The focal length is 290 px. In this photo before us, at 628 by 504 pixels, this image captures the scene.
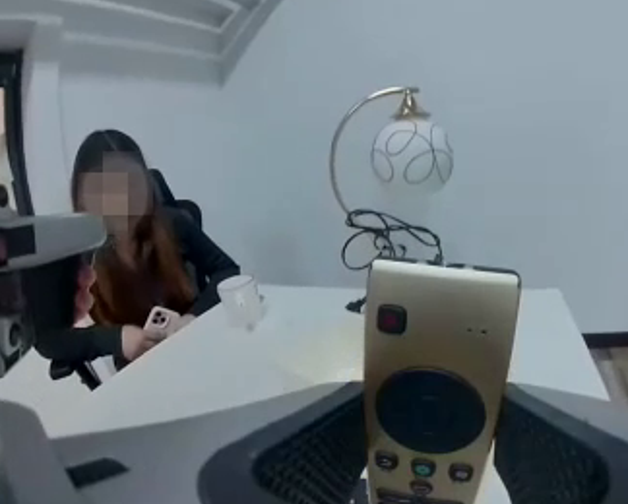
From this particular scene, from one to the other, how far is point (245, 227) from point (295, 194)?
45.8 centimetres

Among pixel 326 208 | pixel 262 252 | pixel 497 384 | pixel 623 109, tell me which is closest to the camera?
pixel 497 384

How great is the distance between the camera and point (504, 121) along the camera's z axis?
3.059 ft

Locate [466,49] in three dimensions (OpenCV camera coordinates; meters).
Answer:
(0.548, -0.840, 0.928)

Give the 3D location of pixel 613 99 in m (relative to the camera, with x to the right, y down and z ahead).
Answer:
(1.097, -0.625, 0.650)

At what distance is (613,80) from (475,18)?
630mm

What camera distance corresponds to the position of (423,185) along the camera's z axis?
40.1 cm

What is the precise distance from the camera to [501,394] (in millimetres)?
79

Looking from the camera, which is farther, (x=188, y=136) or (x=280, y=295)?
(x=188, y=136)

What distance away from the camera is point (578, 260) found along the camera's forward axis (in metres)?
0.92

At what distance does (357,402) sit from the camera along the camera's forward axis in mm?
101

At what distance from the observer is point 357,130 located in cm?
130.2

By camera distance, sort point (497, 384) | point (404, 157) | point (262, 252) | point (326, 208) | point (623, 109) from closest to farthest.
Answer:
point (497, 384) → point (404, 157) → point (623, 109) → point (326, 208) → point (262, 252)

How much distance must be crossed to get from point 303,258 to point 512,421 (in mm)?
1642

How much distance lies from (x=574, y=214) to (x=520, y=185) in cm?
27.5

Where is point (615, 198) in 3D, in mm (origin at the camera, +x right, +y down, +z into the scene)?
(1187, -224, 752)

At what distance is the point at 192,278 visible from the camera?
0.97 metres

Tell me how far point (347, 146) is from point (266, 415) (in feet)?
4.55

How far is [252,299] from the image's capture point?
0.63 m

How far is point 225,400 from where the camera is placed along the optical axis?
438mm

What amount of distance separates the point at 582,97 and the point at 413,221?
0.92 meters

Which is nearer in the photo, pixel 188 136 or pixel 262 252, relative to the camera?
pixel 188 136

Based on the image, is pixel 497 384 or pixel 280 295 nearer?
pixel 497 384
